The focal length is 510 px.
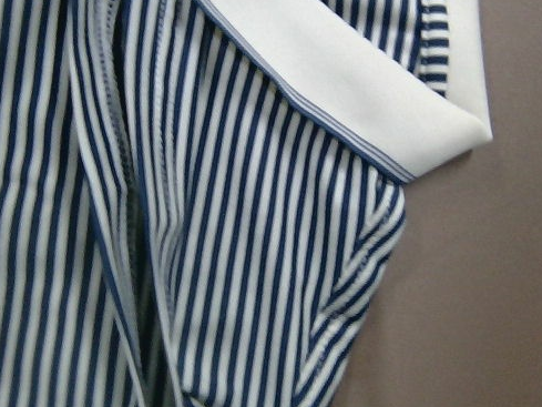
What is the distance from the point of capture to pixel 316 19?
0.194 meters

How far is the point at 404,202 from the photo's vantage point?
0.642 feet

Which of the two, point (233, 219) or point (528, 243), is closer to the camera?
point (233, 219)

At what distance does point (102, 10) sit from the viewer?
7.19 inches

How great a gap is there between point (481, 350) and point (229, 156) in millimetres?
125

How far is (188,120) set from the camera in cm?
18.7

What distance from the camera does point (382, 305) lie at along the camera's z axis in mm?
201

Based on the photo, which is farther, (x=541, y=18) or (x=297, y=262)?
(x=541, y=18)

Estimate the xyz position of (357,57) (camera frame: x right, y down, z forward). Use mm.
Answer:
(33, -56, 193)

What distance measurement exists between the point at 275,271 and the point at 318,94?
0.067m

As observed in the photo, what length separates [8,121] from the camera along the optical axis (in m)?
0.179

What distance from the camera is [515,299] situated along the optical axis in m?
0.210

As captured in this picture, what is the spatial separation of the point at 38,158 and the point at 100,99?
0.099 ft

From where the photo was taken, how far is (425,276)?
20.4cm

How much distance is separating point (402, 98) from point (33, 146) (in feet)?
0.446

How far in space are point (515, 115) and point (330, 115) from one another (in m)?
0.084

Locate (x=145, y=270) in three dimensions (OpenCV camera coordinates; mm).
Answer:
(-45, 24, 184)

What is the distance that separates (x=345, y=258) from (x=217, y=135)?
0.066 metres

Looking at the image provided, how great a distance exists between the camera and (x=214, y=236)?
0.620 feet

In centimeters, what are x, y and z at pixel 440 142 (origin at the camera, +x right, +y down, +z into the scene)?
(6.4, -2.3, 19.3)
